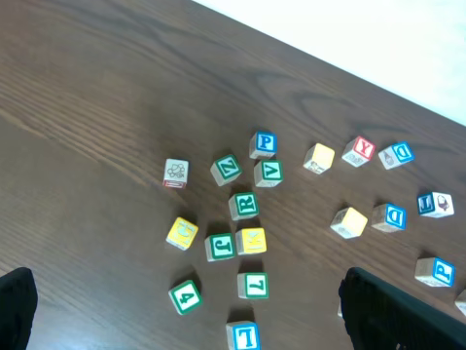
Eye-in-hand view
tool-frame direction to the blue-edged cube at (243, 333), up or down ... down
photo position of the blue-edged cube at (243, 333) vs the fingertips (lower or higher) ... lower
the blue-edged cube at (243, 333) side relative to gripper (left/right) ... right
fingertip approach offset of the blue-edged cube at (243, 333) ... 7.0 in
